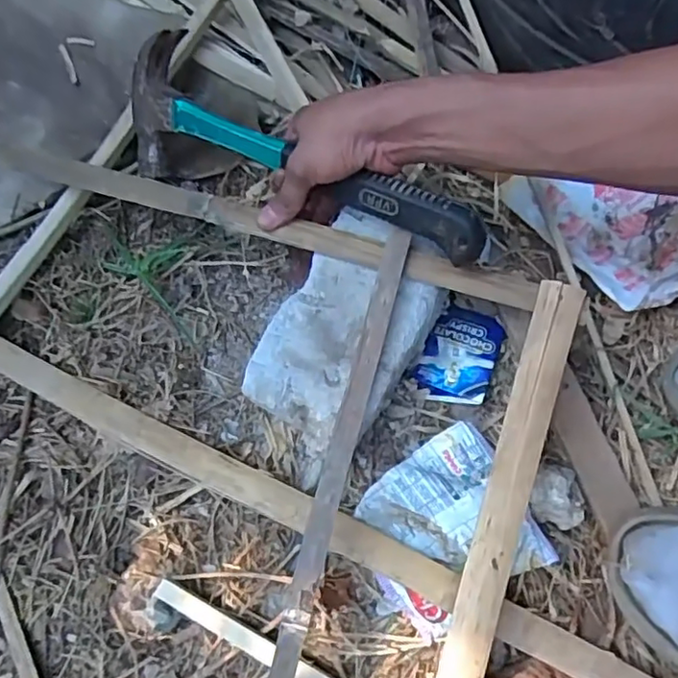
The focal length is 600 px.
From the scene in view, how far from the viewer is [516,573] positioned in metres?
0.442

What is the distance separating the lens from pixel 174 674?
1.425ft

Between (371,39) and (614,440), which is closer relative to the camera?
(614,440)

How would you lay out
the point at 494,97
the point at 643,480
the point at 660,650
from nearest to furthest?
the point at 494,97, the point at 660,650, the point at 643,480

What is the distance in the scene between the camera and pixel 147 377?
0.512 meters

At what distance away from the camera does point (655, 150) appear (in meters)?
0.354

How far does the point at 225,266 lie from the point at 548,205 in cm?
29.5

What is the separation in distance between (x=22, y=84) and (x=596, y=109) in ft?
1.768

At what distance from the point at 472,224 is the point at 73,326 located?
0.339 metres

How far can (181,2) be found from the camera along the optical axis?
64.1 cm

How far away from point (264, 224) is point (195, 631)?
315mm

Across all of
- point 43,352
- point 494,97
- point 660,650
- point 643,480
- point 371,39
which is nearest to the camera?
point 494,97

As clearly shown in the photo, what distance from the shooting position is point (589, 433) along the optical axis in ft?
1.525

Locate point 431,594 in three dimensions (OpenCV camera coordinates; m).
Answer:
(0.067, 0.185, 0.426)

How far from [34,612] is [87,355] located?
20.5 cm

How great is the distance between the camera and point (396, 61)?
0.603 meters

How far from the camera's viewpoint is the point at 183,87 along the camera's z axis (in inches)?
24.56

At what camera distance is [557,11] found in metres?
0.478

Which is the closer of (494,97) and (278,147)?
(494,97)

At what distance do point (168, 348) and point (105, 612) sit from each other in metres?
0.214

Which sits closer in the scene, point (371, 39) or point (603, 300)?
point (603, 300)

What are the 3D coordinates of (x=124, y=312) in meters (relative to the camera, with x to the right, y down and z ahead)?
(-0.187, -0.023, 0.527)

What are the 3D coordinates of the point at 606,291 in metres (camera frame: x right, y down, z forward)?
(0.223, -0.039, 0.503)
